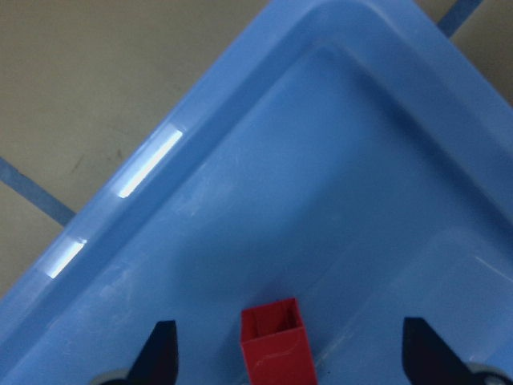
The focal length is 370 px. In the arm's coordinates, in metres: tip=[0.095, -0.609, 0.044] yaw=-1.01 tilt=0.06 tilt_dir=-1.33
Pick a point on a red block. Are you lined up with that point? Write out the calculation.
Red block: at (275, 345)
Going straight down, the gripper lands at: (277, 287)
Offset right in the image ≈ -0.006 m
Offset up in the image ≈ -0.011 m
Image right, in the arm's axes = (cos(yaw), sin(yaw)) = (cos(-1.01), sin(-1.01)) = (0.532, -0.847)
Image up, in the arm's axes = (-sin(yaw), cos(yaw)) = (0.847, 0.532)
Move = offset right · image right + offset up · image up = -0.006 · (0.532, -0.847) + (-0.011) · (0.847, 0.532) = (-0.013, -0.001) m
New position = tip + move = (0.095, -0.609) + (-0.013, -0.001) = (0.082, -0.610) m
Distance to move = √((-0.013)² + (-0.001)²) = 0.013 m
Lined up (within 0.02 m)? 0.013 < 0.02, so yes
